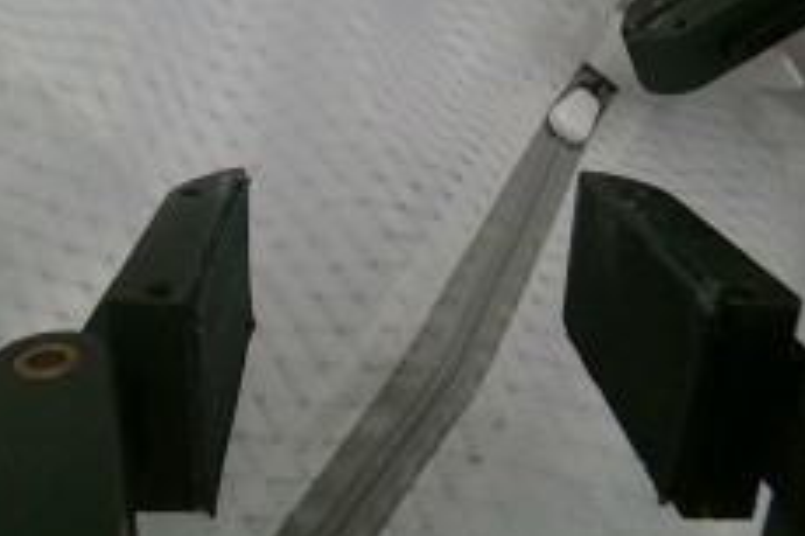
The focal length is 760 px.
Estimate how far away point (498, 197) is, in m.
0.182
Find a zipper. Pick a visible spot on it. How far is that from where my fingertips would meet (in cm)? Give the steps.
Where the fingertips would meet: pixel (404, 234), depth ≈ 11.2 cm
Zipper: pixel (435, 397), depth ≈ 15.6 cm
Forward = object depth - fingertip depth = 15.6 - 11.2 = 4.4 cm
Right of the fingertips ≈ 1.1 cm
Down from the fingertips ≈ 3.4 cm
Straight-line distance = sqrt(forward^2 + right^2 + down^2) = sqrt(4.4^2 + 1.1^2 + 3.4^2) = 5.7 cm
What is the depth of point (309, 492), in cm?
14.1
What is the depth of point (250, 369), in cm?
14.7
